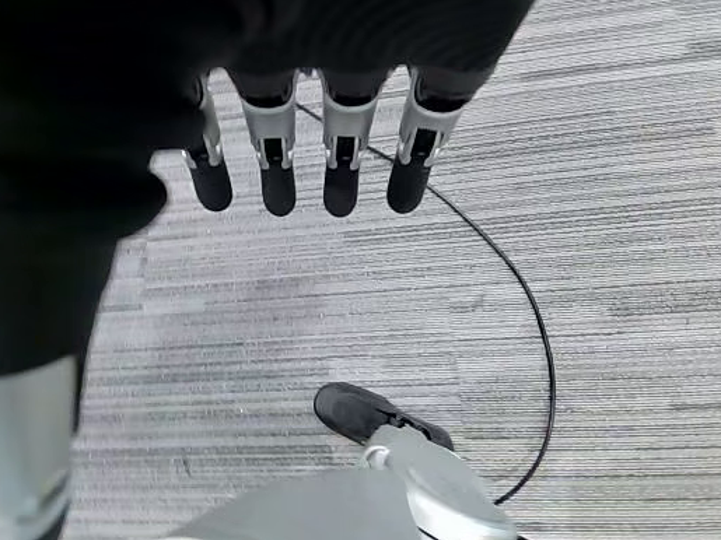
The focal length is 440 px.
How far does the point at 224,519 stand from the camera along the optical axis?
5.46 inches

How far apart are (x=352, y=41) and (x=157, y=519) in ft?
2.158

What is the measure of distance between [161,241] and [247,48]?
628mm

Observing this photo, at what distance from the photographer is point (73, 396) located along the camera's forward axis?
0.071 m

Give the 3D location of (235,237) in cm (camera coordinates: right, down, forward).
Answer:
(-18.4, -4.9, 63.8)

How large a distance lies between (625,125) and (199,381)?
2.270 ft

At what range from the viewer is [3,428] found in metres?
0.061

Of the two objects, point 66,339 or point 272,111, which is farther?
point 272,111

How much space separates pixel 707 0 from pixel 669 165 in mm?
285

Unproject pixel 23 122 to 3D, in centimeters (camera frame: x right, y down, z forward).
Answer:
(-4.1, -1.8, 5.0)

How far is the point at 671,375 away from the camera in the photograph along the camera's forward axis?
595 millimetres

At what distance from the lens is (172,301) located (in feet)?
1.999

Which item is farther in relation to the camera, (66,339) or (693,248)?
(693,248)

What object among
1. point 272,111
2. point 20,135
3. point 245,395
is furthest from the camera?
point 245,395

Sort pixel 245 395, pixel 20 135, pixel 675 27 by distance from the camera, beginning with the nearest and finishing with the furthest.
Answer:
1. pixel 20 135
2. pixel 245 395
3. pixel 675 27

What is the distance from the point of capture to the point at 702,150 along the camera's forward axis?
0.666 m

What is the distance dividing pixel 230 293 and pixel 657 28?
0.735m

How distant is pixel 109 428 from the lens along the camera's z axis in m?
0.573

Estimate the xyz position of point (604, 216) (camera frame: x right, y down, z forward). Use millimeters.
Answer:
(323, -71, 646)

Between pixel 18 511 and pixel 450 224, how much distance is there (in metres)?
0.615

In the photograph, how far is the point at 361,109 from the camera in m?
0.145

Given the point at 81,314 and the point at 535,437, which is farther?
the point at 535,437

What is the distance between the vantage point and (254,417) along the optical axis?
22.42 inches
